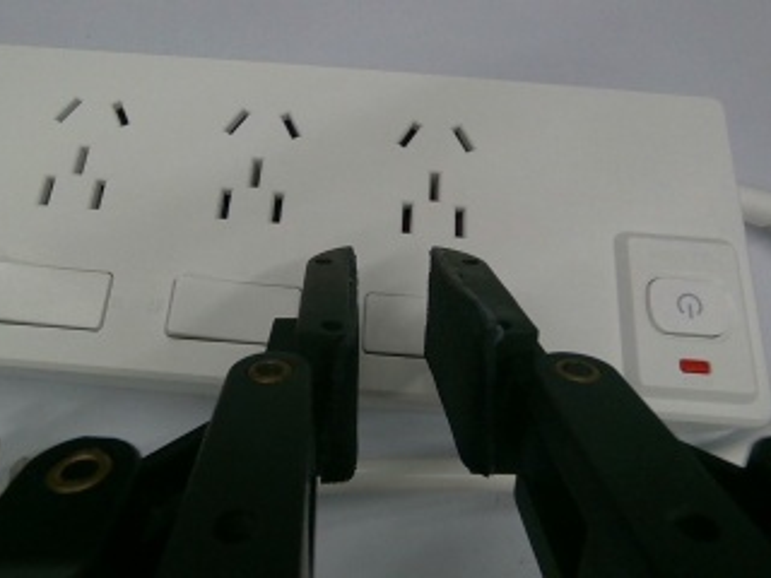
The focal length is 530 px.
If a strip of tape covers one side edge of the picture far enough to hide the white power strip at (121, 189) but not the power button at (687, 302), which edge is it on: left or right? Format: JSON -> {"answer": "left"}
In a photo editor, should I drag the power button at (687, 302) left or right to bring it horizontally closer to the white power strip? Format: JSON -> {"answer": "left"}
